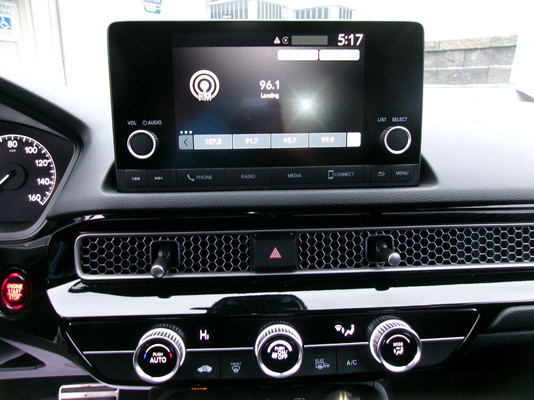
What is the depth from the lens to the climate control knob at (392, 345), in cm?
31.1
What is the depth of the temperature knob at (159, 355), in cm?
30.1
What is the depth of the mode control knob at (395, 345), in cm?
31.1
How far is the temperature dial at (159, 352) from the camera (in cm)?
30.1
